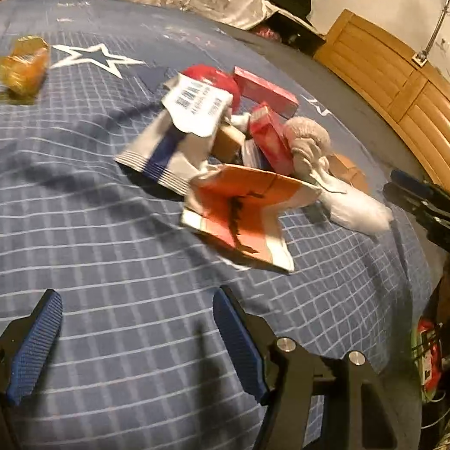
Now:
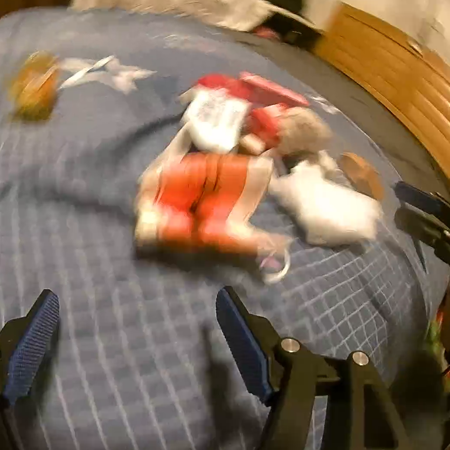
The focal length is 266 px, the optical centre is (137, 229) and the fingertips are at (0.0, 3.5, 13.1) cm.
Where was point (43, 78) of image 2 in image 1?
[32, 60]
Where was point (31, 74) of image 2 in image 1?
[20, 55]
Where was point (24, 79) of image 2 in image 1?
[13, 60]
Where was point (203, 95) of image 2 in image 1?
[185, 83]
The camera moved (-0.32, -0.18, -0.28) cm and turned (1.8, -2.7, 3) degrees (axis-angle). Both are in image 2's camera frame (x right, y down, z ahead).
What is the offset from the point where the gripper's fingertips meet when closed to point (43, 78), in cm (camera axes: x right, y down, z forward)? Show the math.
Match in image 1: (32, 60)
Lens distortion: too large to triangulate
Depth ~ 23.6 cm
Right of the camera ~ -10.0 cm
Down from the camera ~ -16.1 cm
Offset = (right, down, depth) - fingertips = (-10.0, -16.1, 23.6) - (0.0, 3.5, 13.1) = (-10.0, -19.6, 10.5) cm
Would the fingertips close on that exact spot? no
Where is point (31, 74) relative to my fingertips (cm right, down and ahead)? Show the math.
Match in image 1: (20, 55)
Lens distortion: too large to triangulate
Depth ~ 23.1 cm
Right of the camera ~ -11.3 cm
Down from the camera ~ -16.5 cm
Offset = (right, down, depth) - fingertips = (-11.3, -16.5, 23.1) - (0.0, 3.5, 13.1) = (-11.3, -20.0, 10.0) cm
Would the fingertips close on that exact spot? no
